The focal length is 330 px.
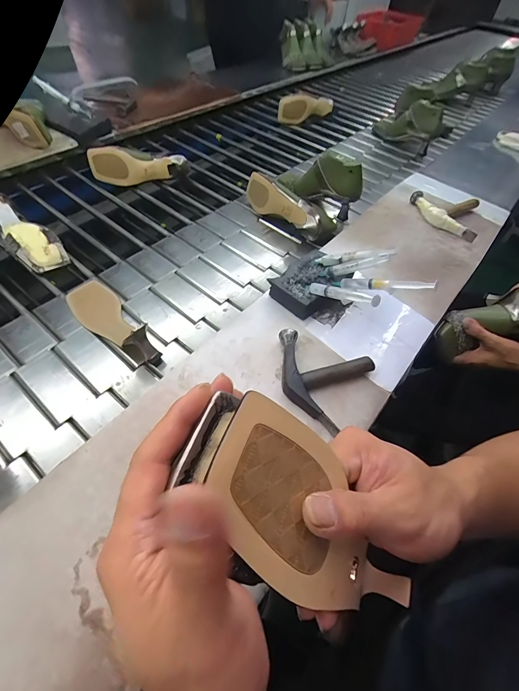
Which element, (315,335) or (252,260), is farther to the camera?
(252,260)

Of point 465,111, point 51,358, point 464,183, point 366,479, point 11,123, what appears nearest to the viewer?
point 366,479

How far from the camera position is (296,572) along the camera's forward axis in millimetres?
167

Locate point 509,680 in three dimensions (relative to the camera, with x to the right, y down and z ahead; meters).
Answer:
(0.167, 0.224, 0.219)

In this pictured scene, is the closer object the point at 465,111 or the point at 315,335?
the point at 315,335

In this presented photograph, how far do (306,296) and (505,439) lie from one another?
0.307m

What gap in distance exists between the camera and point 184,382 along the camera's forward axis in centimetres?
44.0

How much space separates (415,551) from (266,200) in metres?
0.702

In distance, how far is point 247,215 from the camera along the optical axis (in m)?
0.796

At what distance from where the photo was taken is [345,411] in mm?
436

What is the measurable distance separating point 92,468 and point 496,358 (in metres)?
0.643

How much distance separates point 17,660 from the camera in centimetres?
27.7

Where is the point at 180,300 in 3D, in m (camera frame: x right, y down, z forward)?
(-0.146, -0.082, 0.604)

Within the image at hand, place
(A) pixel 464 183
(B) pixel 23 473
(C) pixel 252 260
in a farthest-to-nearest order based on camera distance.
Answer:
(A) pixel 464 183 > (C) pixel 252 260 > (B) pixel 23 473

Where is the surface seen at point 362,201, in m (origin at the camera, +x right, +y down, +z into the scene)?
(0.269, -0.375, 0.857)

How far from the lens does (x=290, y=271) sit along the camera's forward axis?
0.541m

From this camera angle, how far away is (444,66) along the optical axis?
5.996ft

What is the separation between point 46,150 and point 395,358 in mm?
930

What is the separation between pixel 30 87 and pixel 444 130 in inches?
49.75

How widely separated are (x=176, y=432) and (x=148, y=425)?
0.256 m

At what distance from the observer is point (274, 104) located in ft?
4.200

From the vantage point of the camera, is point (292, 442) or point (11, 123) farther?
point (11, 123)

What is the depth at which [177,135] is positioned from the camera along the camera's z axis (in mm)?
1028
